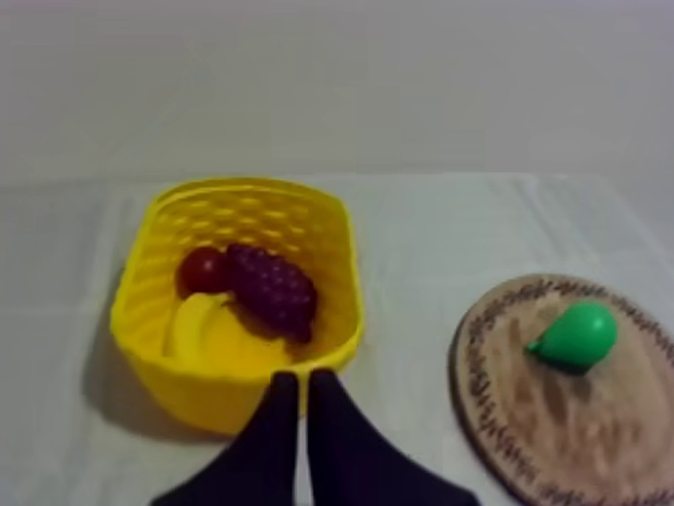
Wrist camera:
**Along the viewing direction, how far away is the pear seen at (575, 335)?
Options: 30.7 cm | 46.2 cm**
46.2 cm

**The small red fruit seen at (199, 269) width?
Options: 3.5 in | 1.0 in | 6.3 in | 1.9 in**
1.9 in

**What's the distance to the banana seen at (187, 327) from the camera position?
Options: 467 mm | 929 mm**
467 mm

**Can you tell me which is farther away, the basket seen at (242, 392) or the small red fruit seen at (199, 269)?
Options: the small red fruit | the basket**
the small red fruit

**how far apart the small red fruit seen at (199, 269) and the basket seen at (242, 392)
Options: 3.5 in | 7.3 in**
7.3 in

